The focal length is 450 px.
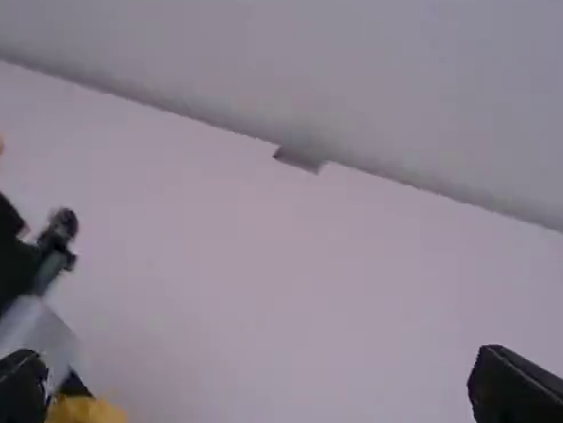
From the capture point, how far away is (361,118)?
56.0 cm

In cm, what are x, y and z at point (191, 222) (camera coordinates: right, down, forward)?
(-10.2, 1.2, 50.2)

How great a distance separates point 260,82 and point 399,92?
178 mm

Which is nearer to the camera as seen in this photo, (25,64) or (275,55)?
(275,55)

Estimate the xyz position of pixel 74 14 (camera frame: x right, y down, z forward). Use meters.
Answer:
(-0.306, -0.292, 0.642)

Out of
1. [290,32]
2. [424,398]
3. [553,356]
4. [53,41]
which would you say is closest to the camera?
[424,398]

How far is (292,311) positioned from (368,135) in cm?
25.8

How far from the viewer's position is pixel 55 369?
19.6cm

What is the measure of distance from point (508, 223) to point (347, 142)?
0.699 ft

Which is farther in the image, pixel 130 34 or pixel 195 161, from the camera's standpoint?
pixel 130 34

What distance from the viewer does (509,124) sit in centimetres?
49.0

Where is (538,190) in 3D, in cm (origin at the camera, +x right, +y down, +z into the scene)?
(29.3, -2.4, 52.5)

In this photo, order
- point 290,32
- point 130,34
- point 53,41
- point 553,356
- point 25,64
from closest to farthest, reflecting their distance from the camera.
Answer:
point 553,356, point 290,32, point 130,34, point 53,41, point 25,64

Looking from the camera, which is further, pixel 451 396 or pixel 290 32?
pixel 290 32

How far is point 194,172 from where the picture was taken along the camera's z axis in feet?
1.846

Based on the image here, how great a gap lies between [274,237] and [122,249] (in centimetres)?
16.4

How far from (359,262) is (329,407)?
15.7cm

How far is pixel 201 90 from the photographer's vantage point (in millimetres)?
637

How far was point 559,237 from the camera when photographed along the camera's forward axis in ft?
1.691

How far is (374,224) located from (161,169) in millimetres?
270

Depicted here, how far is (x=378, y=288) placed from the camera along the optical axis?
1.482 feet

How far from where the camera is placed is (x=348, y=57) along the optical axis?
51.6 cm

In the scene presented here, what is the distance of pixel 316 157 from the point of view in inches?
23.44
